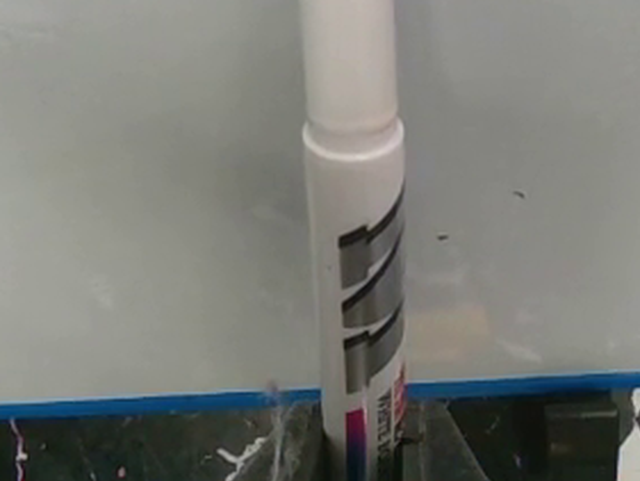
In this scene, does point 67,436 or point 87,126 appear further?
point 67,436

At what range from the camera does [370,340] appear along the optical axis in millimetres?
113

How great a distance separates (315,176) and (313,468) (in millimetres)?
33

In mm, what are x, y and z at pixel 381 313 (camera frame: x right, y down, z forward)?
(7, 8, 112)

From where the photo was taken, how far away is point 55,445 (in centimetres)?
23.4

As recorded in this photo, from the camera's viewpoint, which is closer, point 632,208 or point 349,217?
point 349,217

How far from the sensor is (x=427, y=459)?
0.360 feet

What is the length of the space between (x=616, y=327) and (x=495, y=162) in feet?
0.16

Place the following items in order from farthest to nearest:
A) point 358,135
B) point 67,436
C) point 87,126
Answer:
point 67,436 → point 87,126 → point 358,135

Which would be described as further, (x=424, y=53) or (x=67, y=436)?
(x=67, y=436)

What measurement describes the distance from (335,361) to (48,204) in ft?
0.15

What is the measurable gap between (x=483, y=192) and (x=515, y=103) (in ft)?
0.06

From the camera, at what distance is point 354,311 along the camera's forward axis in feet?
0.36

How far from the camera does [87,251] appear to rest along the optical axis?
146 mm

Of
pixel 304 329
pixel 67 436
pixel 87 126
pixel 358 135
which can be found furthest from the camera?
pixel 67 436

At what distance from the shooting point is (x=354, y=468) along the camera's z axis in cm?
11.9

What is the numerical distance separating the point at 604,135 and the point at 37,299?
9.3cm

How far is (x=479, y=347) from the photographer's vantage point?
16.3 centimetres

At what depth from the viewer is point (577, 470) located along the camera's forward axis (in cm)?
18.1

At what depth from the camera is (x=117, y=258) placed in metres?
0.15

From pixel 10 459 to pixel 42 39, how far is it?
15.5 cm

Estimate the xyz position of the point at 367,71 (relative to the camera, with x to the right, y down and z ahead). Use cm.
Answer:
(0.5, -1.6, 9.3)

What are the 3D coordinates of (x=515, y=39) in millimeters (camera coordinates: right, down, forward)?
(20, -20, 100)
